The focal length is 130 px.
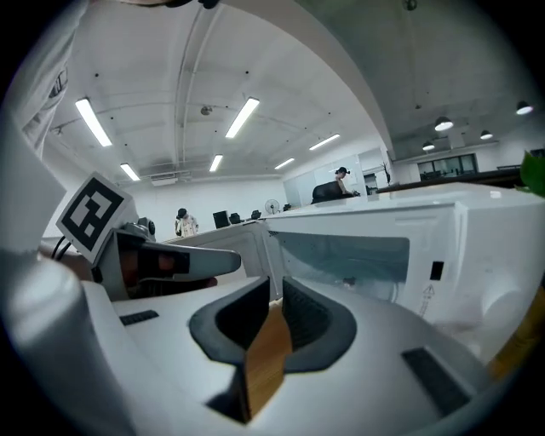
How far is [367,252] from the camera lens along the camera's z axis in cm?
35.1

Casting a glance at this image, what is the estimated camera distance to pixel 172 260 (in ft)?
0.307

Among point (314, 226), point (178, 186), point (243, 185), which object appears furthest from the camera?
point (243, 185)

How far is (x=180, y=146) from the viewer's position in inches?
109.54

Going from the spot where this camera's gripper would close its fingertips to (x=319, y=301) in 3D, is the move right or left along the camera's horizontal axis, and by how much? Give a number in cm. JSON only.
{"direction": "right", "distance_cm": 3.2}

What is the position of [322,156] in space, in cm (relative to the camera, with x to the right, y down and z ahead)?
(176.7, -226.2, 459.9)

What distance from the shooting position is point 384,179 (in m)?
3.408

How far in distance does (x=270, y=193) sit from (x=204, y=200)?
2.742 metres

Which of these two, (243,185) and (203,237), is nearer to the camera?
(203,237)

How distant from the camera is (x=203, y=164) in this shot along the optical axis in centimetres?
398.5

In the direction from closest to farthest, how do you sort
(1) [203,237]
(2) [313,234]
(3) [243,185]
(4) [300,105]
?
(1) [203,237] < (2) [313,234] < (4) [300,105] < (3) [243,185]

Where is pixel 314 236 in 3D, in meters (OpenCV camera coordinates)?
(0.135, 0.078, 0.446)

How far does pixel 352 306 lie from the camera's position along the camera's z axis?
54 mm

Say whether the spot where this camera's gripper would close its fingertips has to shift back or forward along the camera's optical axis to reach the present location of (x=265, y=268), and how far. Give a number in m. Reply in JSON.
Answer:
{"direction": "forward", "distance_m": 0.211}

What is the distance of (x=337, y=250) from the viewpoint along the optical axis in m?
0.439

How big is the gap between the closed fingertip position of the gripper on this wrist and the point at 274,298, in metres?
0.288

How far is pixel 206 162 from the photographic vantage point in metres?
4.036

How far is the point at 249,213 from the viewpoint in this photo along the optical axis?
16.345 ft

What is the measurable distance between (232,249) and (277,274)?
0.140m

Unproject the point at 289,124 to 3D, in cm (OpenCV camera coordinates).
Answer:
(34.2, -249.8, 315.0)

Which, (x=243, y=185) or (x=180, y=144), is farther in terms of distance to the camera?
(x=243, y=185)

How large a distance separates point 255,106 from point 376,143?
386.9 centimetres

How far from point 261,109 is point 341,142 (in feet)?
9.966

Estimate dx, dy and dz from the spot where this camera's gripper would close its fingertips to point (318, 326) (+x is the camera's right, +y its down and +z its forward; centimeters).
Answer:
(3.1, 1.1, -4.9)

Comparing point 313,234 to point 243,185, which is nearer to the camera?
point 313,234

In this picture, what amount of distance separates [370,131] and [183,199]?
667.5 centimetres

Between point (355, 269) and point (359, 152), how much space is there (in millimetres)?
4720
